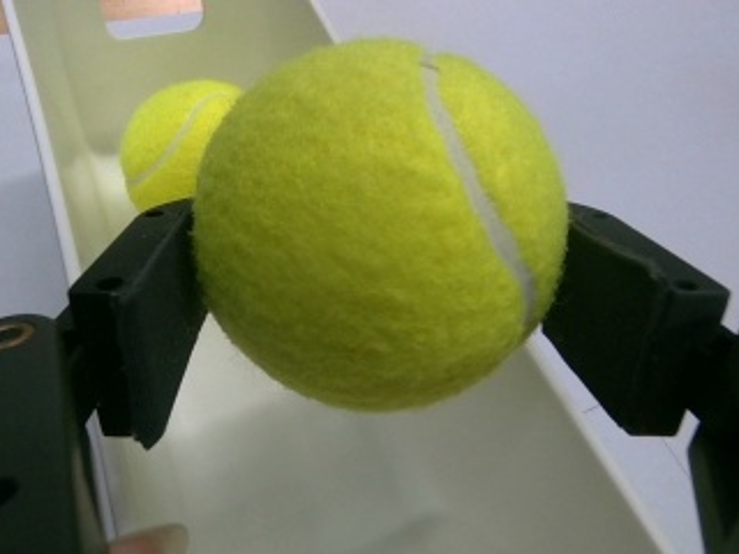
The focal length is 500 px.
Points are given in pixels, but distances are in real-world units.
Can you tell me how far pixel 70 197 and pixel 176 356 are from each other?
72 mm

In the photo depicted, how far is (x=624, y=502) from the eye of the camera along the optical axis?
0.112 m

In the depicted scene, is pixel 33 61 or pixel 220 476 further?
pixel 220 476

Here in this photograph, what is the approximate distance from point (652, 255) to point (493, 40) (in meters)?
0.309

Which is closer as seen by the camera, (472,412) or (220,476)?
(472,412)

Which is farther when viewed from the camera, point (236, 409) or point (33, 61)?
point (236, 409)

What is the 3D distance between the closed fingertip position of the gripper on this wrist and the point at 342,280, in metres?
0.037

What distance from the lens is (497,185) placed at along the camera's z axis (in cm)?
7.2

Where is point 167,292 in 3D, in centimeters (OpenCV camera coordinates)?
(-3.5, 0.3, 8.4)

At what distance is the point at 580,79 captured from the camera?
342 millimetres

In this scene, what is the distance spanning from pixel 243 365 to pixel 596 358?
14.6 cm

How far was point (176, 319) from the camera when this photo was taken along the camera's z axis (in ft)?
0.288

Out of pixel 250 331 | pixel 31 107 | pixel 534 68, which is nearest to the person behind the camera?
pixel 250 331

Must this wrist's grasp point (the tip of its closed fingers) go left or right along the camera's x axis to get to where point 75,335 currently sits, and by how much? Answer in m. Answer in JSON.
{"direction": "left", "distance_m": 0.043}

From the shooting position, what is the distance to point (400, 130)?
2.72 inches

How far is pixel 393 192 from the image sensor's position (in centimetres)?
6.9

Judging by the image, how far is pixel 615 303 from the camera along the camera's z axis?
87 millimetres

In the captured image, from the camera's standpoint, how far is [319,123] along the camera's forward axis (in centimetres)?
7.1

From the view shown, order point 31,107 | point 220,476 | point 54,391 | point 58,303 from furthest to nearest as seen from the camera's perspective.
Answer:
point 58,303
point 220,476
point 31,107
point 54,391

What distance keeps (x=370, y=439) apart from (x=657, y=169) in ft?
0.795

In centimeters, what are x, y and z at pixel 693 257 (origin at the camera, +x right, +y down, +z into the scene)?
(17.4, -1.1, 28.0)

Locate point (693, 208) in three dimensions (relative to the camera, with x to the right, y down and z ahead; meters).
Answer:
(0.186, -0.039, 0.299)

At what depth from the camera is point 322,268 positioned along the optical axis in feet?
0.235

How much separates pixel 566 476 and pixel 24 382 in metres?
0.118

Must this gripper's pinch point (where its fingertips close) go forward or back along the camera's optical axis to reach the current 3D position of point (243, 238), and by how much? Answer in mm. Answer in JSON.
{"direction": "back", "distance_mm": 31}

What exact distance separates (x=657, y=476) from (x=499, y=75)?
245 millimetres

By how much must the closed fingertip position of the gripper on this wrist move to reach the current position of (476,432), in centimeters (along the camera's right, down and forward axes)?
(3.5, 5.2, 4.6)
